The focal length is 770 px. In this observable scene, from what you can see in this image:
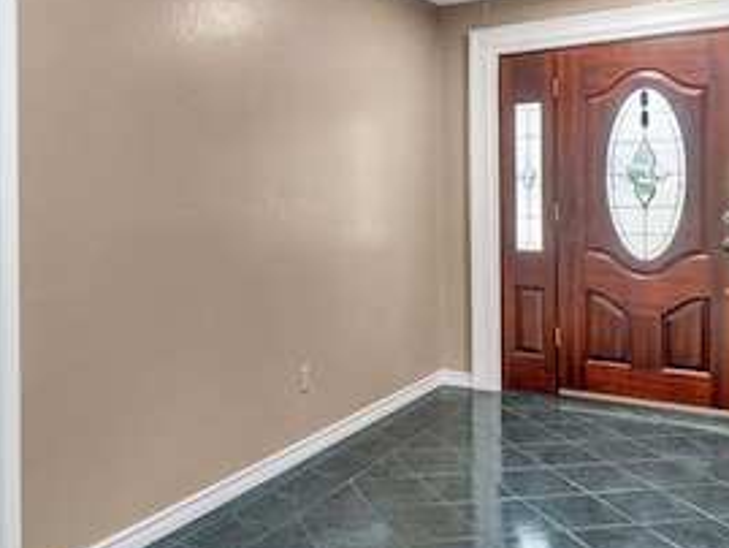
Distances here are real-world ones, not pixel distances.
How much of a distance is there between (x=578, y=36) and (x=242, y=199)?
7.92ft

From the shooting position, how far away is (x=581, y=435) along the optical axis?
4.11 meters

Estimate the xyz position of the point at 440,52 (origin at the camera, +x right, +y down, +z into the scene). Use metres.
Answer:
(0.46, -1.42, 4.93)

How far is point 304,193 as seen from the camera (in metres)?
3.59

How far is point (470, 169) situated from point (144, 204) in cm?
272

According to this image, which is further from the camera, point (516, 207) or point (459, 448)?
point (516, 207)

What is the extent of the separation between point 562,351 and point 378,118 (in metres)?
1.77

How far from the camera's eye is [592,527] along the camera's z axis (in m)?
3.03

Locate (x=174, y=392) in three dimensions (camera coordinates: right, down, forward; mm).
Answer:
(-715, 434, 2810)

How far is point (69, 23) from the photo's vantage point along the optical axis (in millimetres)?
2228

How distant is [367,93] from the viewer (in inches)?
162

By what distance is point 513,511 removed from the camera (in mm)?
3134

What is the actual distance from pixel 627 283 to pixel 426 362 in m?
1.22

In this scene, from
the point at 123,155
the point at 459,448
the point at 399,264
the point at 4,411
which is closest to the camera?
the point at 4,411

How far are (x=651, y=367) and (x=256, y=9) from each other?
2953 mm

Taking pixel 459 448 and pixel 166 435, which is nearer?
pixel 166 435

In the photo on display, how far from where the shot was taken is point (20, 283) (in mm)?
2137

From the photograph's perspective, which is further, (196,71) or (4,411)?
(196,71)

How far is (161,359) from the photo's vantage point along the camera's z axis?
273 centimetres

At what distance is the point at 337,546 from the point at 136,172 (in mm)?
1475

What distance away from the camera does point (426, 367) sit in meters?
4.91

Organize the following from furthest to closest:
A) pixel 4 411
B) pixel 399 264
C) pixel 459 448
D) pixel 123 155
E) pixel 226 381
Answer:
pixel 399 264, pixel 459 448, pixel 226 381, pixel 123 155, pixel 4 411

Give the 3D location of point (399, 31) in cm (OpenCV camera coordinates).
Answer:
(18, -141, 443)
